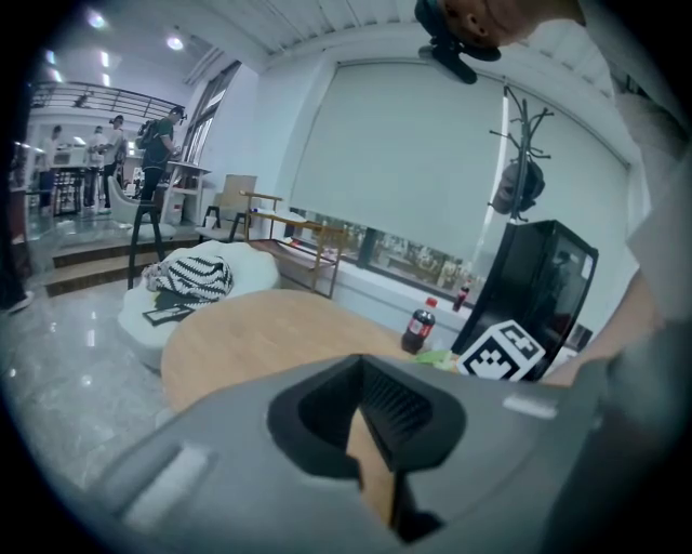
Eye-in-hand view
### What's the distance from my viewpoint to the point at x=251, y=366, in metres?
Looks like 0.234 m.

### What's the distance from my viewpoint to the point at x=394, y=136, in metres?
Looks like 1.040 m.

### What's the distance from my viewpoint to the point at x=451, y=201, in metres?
Looks like 0.990 m.

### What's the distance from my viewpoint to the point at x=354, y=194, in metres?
Looks like 1.239 m.

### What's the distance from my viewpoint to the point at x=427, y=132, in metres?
Looks like 0.942 m.

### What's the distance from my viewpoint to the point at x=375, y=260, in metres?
Looks like 1.392 m.

